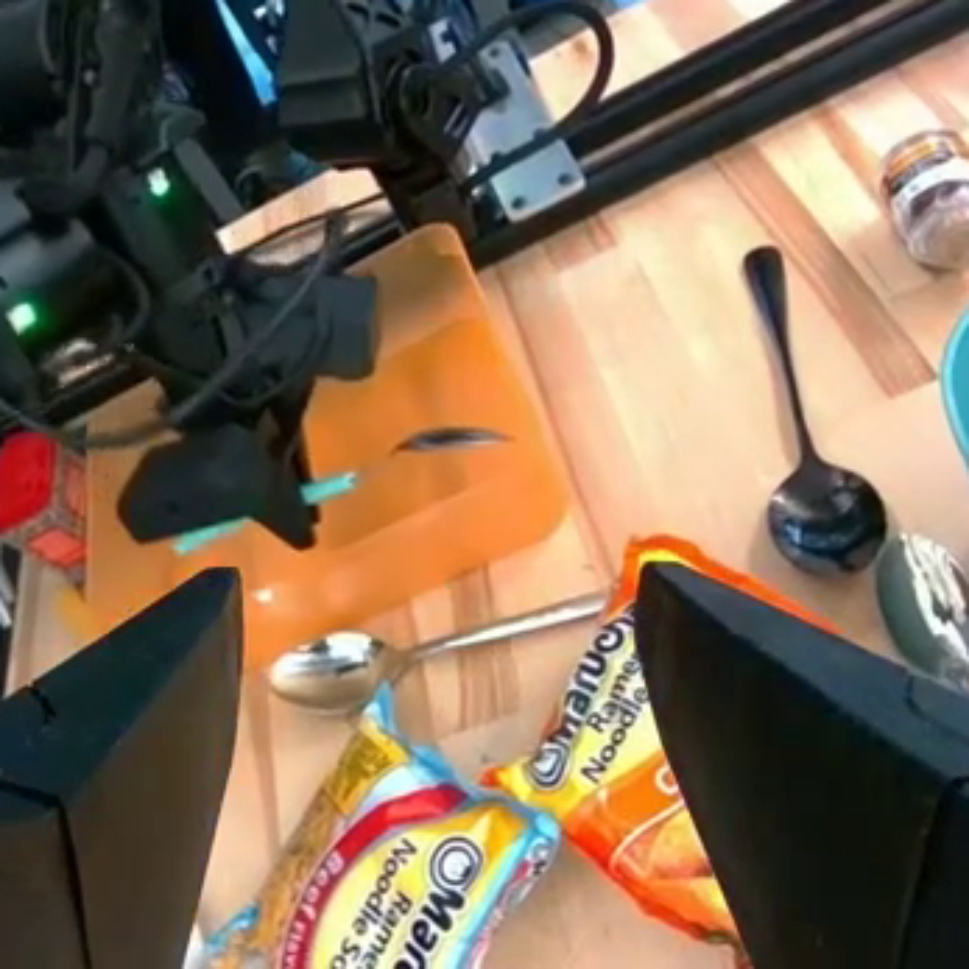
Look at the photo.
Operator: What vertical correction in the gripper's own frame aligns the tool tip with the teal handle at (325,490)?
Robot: Down 13 centimetres
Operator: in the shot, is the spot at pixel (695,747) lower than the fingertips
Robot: Yes
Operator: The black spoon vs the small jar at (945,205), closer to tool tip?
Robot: The black spoon
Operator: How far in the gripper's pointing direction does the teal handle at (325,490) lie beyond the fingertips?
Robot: 34 centimetres
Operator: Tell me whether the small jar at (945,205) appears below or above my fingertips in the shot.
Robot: Above
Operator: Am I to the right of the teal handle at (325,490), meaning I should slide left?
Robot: Yes
